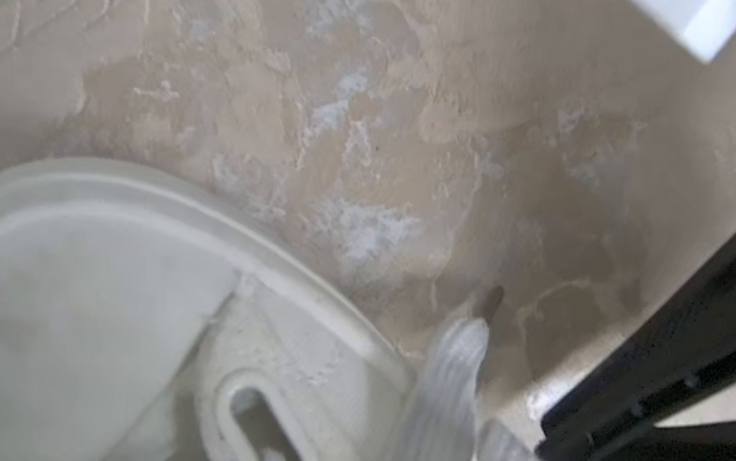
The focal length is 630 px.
**Report the depth value at the point at (527,118). I need it in centimetres. Return JSON.**
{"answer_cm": 18.7}

**Report the depth value at the point at (665,223). I need it in centimetres. Return JSON.**
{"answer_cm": 19.2}

**Report the depth value at the point at (362,362). I need it in centimetres. Return JSON.**
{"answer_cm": 15.4}

**Report the depth value at the point at (206,286). I need it in centimetres. Return JSON.**
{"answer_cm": 15.5}

**Report the depth value at the point at (71,185). I need it in centimetres. Return JSON.**
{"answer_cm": 15.2}

**Report the depth value at the point at (370,3). I need it in centimetres. Return JSON.**
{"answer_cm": 18.1}

**Tell me how far it is between the point at (370,3) and the point at (672,146). I need it in centimetres. Return JSON.**
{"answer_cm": 10.3}

